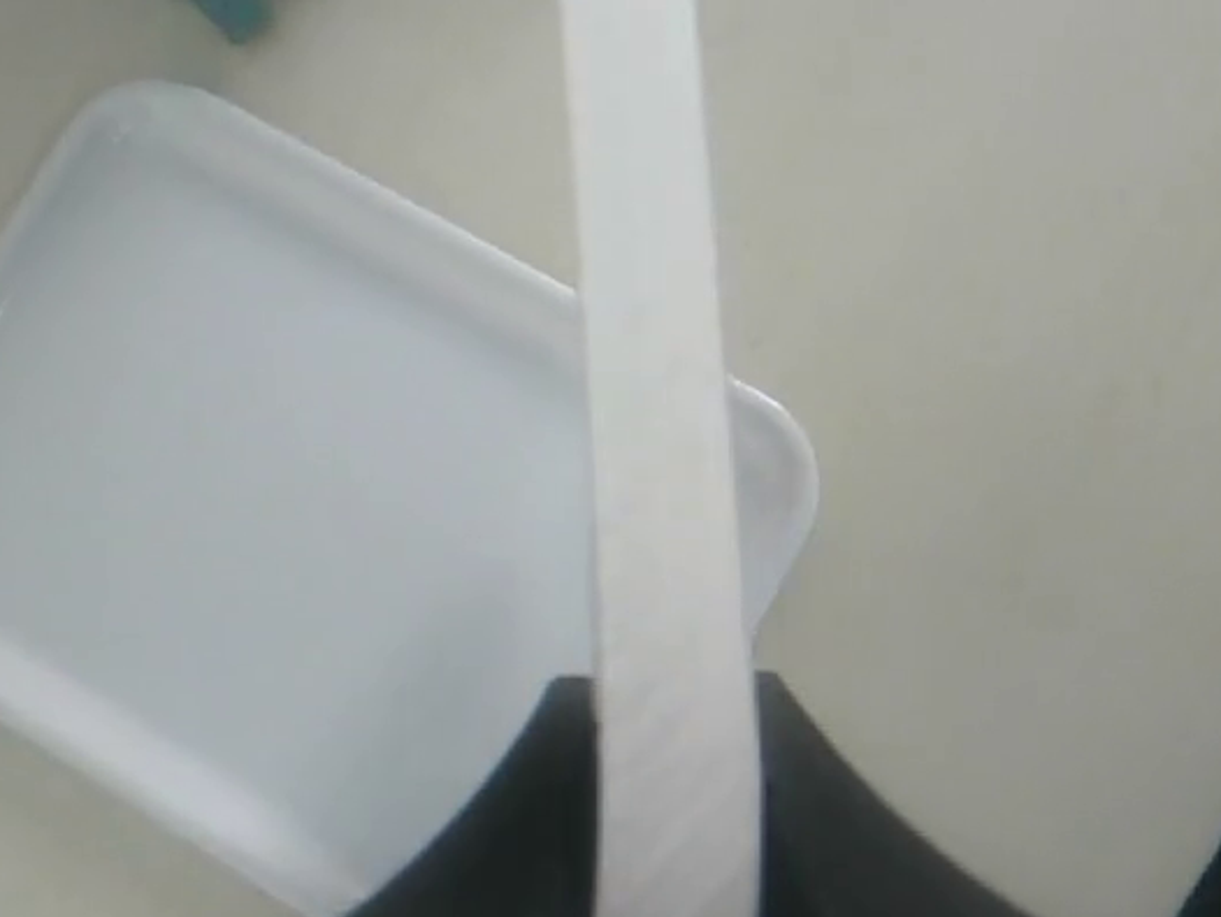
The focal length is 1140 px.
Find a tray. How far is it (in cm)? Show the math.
Location: (275, 514)
Endpoints: (93, 775), (439, 219)
Apparent span = sqrt((439 - 93)**2 + (775 - 219)**2) = 655 px
Real span ~ 20.2 cm
Depth = focal length * real span / apparent span = 1140 * 20.2 / 655 = 35.2 cm
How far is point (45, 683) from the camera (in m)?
0.358
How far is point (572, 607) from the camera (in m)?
0.345
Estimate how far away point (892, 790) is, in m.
0.333
